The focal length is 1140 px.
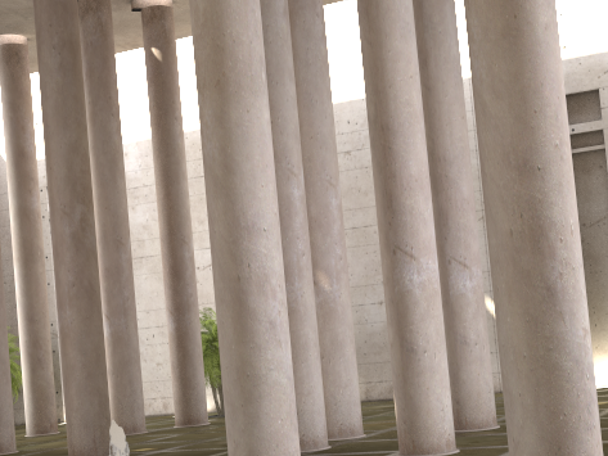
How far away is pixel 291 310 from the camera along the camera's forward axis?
18.1m

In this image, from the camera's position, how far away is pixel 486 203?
391 inches

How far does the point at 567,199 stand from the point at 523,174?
17.5 inches

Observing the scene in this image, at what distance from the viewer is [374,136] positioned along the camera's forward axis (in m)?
16.1

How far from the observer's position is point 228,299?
12.5m

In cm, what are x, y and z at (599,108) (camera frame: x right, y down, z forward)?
(740, -299, 2848)

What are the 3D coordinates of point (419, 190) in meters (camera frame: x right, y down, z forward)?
(1.61, -0.52, 15.87)

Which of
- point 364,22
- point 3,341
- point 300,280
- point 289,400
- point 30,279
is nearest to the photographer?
point 289,400

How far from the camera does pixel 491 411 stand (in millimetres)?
18901

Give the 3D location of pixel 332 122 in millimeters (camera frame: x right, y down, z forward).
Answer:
(504, -1861, 20284)

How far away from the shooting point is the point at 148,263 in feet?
112

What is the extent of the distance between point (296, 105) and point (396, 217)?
373cm

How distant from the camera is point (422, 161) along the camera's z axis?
52.4 ft

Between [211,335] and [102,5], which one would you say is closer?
[102,5]

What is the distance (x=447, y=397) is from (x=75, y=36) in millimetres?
10147

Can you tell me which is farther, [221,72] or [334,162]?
[334,162]

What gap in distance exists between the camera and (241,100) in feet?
41.4

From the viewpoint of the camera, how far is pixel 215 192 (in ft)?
41.4

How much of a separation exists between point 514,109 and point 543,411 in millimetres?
2562

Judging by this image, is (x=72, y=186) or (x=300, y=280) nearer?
(x=300, y=280)

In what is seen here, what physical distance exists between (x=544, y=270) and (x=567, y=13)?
67.6 feet

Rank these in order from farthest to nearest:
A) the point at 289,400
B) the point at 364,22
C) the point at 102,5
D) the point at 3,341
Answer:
the point at 102,5 > the point at 3,341 > the point at 364,22 > the point at 289,400

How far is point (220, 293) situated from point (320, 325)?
290 inches
